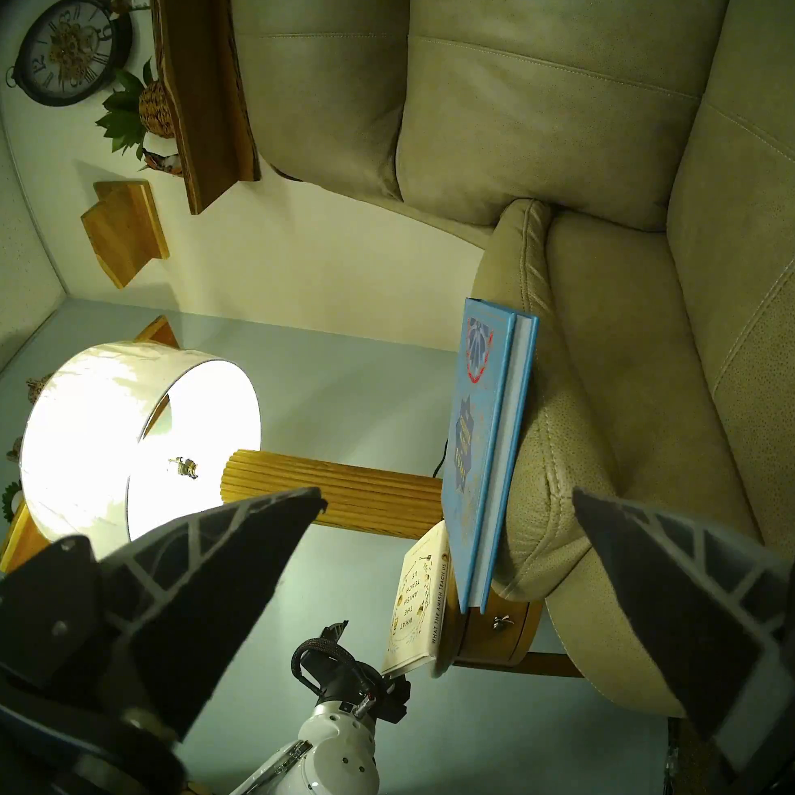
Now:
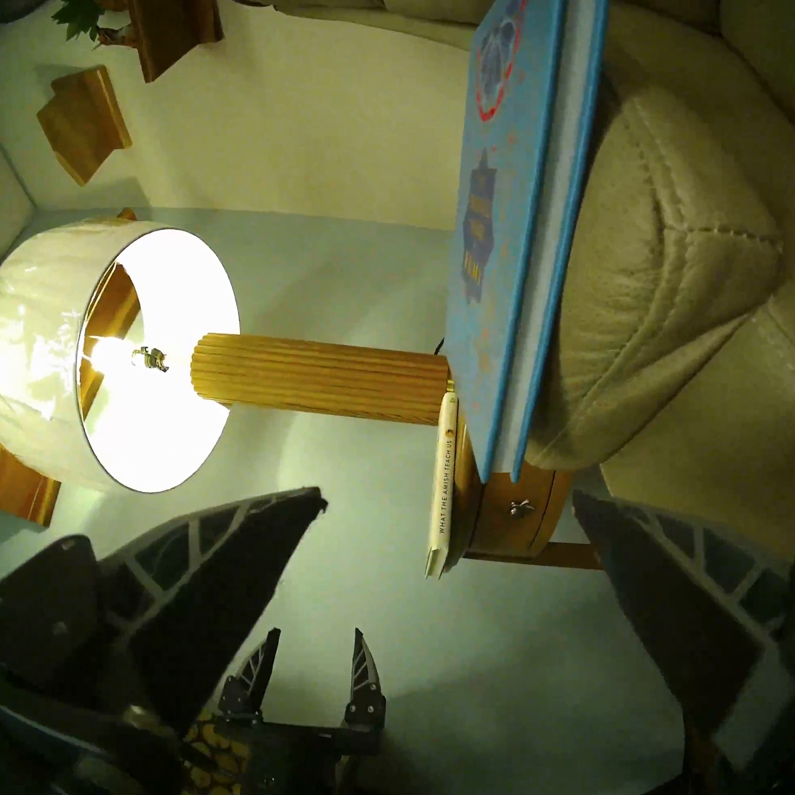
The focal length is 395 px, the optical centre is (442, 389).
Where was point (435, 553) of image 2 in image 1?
[427, 659]
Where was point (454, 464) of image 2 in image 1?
[446, 583]
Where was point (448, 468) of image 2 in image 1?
[442, 587]
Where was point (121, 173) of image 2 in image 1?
[157, 279]
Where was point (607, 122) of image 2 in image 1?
[529, 422]
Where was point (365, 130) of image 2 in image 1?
[381, 268]
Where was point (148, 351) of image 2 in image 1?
[182, 461]
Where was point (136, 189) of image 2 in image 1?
[169, 294]
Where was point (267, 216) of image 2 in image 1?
[289, 331]
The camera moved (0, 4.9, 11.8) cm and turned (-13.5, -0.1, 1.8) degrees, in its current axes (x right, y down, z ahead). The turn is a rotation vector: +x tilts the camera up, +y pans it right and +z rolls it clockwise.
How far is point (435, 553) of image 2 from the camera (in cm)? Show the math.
In image 1: (427, 659)
Lens distortion: too large to triangulate
Depth by eye ≈ 38.6 cm
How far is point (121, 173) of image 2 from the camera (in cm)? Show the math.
In image 1: (157, 279)
Lens distortion: too large to triangulate
Depth by eye ≈ 120.7 cm
